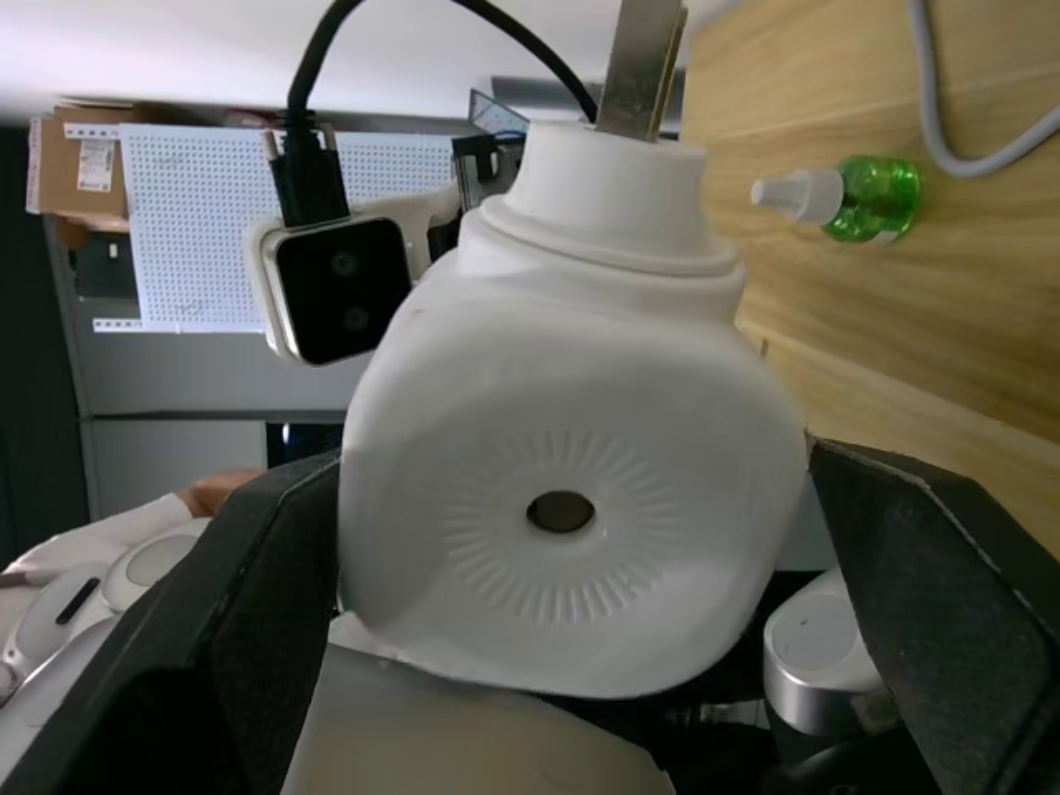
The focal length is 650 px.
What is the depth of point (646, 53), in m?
0.072
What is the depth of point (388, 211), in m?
0.194
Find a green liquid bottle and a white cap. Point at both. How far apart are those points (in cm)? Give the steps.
Green liquid bottle: pixel (863, 199), depth: about 32.9 cm
White cap: pixel (807, 194), depth: about 32.9 cm
Gap across the image: about 3.0 cm
Depth gap = 32.9 - 32.9 = 0.0 cm
Distance = sqrt(gap across the image^2 + depth gap^2) = sqrt(3.0^2 + 0.0^2) = 3.0 cm
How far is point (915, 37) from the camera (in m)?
0.327
